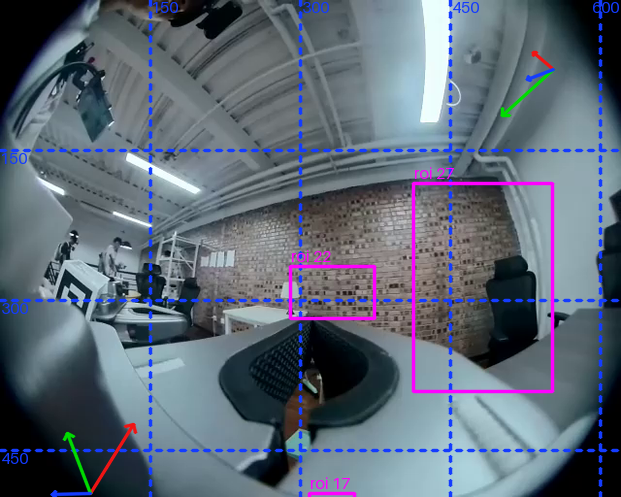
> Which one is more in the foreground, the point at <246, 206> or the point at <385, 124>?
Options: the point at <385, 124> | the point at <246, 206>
the point at <385, 124>
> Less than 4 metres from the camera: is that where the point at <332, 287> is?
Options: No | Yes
Yes
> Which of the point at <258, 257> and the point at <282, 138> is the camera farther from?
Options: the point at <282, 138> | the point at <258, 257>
the point at <258, 257>
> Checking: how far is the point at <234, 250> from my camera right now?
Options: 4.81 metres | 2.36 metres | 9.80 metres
2.36 metres
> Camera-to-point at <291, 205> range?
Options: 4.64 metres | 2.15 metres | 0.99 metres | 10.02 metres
2.15 metres
